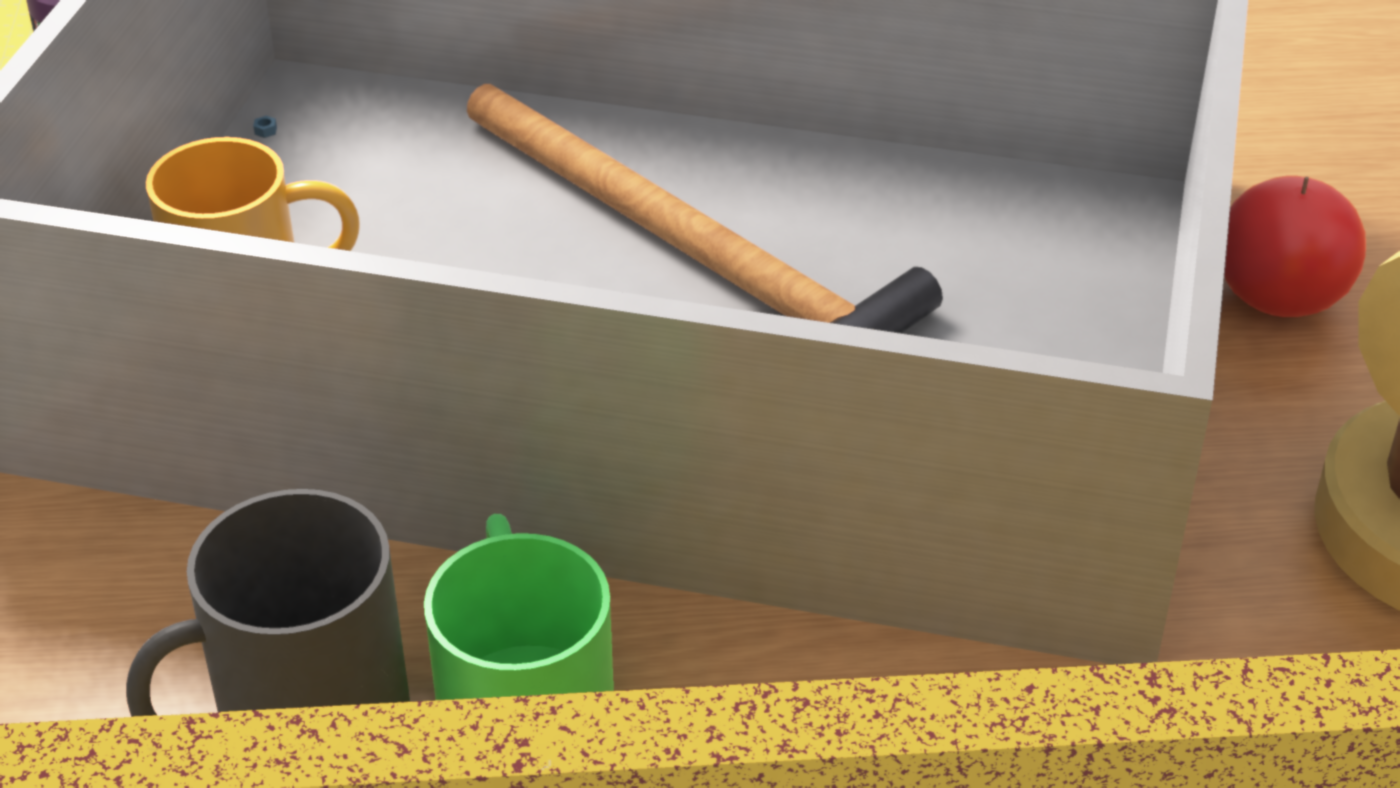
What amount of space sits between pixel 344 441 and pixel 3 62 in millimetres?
1651

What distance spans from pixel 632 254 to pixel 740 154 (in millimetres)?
116

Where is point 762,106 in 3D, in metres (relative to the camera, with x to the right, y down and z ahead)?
(0.038, -0.175, 1.329)

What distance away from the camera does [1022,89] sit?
1.278 metres

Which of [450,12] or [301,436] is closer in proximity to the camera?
[301,436]

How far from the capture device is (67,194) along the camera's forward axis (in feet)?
3.754

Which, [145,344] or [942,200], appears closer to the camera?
[145,344]

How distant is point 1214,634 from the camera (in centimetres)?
103.0

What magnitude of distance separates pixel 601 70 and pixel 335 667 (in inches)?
21.36

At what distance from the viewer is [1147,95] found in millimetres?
1262

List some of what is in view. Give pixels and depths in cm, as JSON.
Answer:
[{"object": "nut", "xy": [265, 126], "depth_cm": 132.5}, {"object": "hammer", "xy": [699, 227], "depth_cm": 122.0}]

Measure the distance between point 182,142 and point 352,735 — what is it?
901 mm

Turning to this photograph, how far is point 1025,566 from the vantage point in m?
0.987

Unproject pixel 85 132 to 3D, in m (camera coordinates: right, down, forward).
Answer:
(-0.325, -0.138, 1.153)

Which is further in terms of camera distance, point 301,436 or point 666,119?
point 666,119

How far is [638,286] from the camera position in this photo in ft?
4.003

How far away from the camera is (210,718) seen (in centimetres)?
43.5

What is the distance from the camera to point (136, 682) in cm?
90.6
